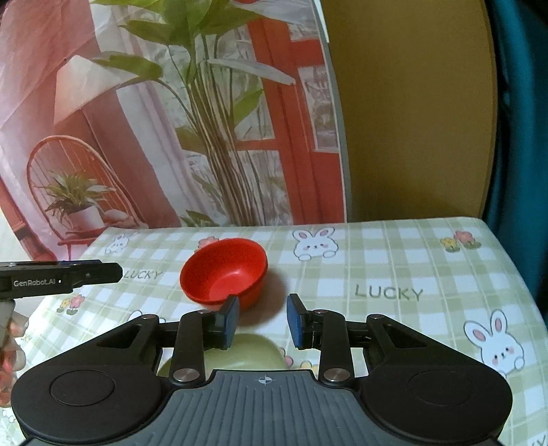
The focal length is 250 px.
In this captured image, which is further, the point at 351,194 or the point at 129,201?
the point at 129,201

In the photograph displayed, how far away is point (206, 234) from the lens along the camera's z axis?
0.506 m

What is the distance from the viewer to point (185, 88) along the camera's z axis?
14.80 inches

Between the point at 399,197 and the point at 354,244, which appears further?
the point at 399,197

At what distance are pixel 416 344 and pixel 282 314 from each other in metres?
0.253

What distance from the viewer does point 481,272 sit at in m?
0.264

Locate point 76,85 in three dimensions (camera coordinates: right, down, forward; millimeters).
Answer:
(-397, -326, 361)

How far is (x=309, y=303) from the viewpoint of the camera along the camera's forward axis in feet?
1.035

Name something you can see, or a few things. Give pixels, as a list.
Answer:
- green plate (246,351)

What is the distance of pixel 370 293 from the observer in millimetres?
301

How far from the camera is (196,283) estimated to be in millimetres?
339

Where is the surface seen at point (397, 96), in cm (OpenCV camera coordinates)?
(23.1, -24.3, 34.5)

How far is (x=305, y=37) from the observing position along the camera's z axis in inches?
11.45

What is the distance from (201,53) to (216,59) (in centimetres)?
2.8

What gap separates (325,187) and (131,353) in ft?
1.405

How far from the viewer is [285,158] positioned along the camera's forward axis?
1.409ft

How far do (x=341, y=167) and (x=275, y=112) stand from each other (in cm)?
14.3

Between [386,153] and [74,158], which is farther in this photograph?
[74,158]
